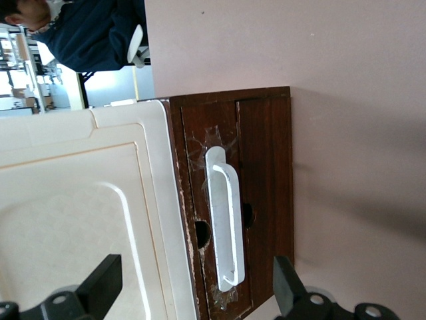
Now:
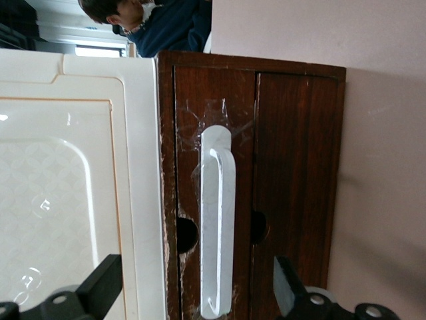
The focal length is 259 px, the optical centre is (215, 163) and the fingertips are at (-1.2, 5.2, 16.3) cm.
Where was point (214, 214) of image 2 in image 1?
[220, 213]
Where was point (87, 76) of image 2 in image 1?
[115, 125]
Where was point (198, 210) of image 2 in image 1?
[209, 212]
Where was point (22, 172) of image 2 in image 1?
[73, 216]
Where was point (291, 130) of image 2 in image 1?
[262, 139]
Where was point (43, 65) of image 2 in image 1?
[81, 124]
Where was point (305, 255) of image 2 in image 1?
[279, 226]
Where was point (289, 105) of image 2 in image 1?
[259, 121]
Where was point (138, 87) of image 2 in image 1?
[154, 128]
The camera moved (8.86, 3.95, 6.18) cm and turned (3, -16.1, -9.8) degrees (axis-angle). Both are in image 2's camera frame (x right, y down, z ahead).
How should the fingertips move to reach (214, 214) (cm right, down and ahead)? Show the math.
Same point in image 1: (220, 213)
Lens distortion: small
Corrected for the turn = (220, 213) rotated by (-3, 16.1, 9.8) degrees = (285, 236)
Disparity in x = 285 − 214 = 71 px
Pixels from centre = 285 − 215 = 70 px
Depth = (focal length × move right − pixels from centre × move ahead) ÷ disparity = (259 × 8.86 − 70 × 6.18) ÷ 71 = (2294.74 − 432.6) ÷ 71 = 1862.14 ÷ 71 = 26.2 cm
Right of the camera = (x − centre x) × depth ÷ focal length = (214 − 215) × 26.2 ÷ 259 = -0.1 cm
Down from the camera = (y − centre y) × depth ÷ focal length = (214 − 163) × 26.2 ÷ 259 = 5.2 cm
From the fingertips = (right, down, depth) − fingertips = (-0.1, 5.2, 26.2) − (-1.2, 5.2, 16.3) = (1.1, 0.0, 9.9) cm
Between the fingers? no
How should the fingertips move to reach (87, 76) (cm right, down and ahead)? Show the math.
Same point in image 1: (115, 125)
Lens distortion: small
Corrected for the turn = (115, 125) rotated by (-3, 16.1, 9.8) degrees = (198, 131)
Disparity in x = 198 − 87 = 111 px
Pixels from centre = 198 − 215 = -17 px
Depth = (focal length × move right − pixels from centre × move ahead) ÷ disparity = (259 × 8.86 − (-17) × 6.18) ÷ 111 = (2294.74 − (-105.06)) ÷ 111 = 2399.8 ÷ 111 = 21.6 cm
Right of the camera ≈ -10.8 cm
Down from the camera ≈ -7.4 cm
From the fingertips = (right, down, depth) − fingertips = (-10.8, -7.4, 21.6) − (-1.2, 5.2, 16.3) = (-9.6, -12.6, 5.3) cm
Between the fingers? no
